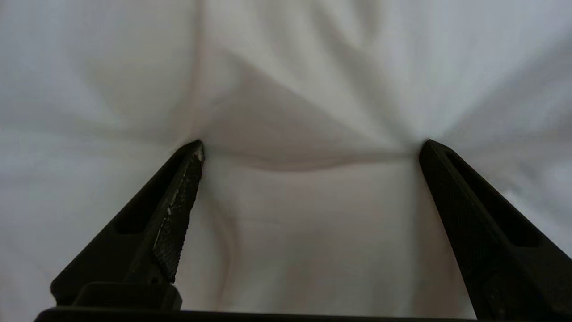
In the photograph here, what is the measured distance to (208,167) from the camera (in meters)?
0.13
